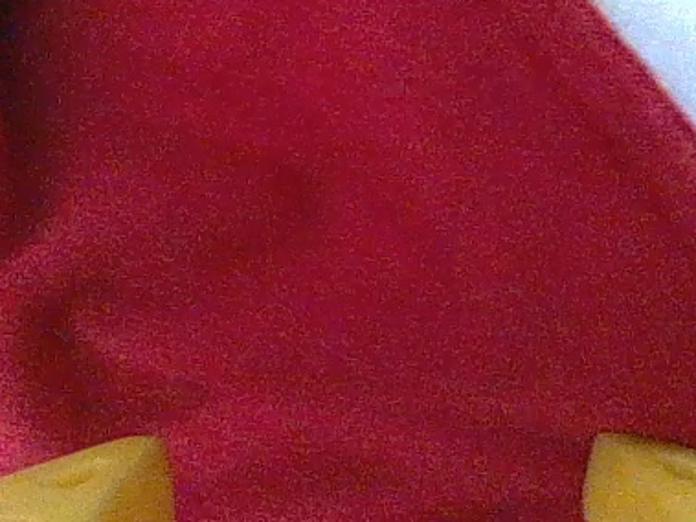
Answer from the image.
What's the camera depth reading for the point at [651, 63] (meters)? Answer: roughly 0.080 metres
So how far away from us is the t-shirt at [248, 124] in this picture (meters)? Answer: roughly 0.098 metres
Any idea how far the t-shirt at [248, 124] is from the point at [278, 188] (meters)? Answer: roughly 0.010 metres
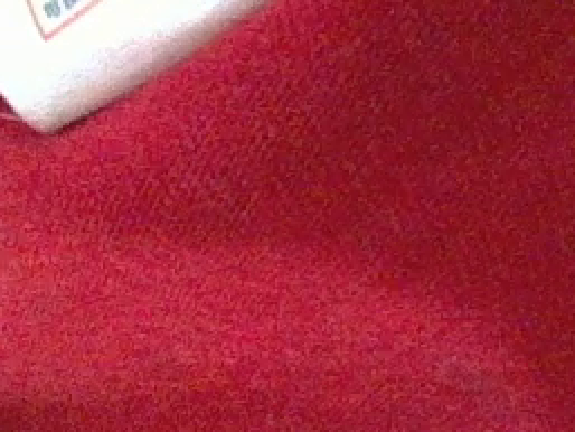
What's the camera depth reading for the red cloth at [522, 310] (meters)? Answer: roughly 0.083 metres
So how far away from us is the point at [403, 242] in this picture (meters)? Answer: roughly 0.087 metres
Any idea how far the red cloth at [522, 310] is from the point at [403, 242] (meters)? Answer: roughly 0.013 metres
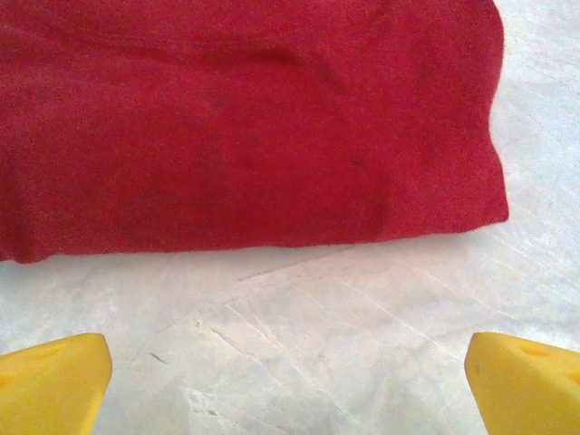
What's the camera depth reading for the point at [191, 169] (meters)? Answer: roughly 0.116 metres
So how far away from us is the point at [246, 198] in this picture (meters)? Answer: roughly 0.121 metres
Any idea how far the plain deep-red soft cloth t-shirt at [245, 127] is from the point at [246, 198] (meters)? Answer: roughly 0.024 metres
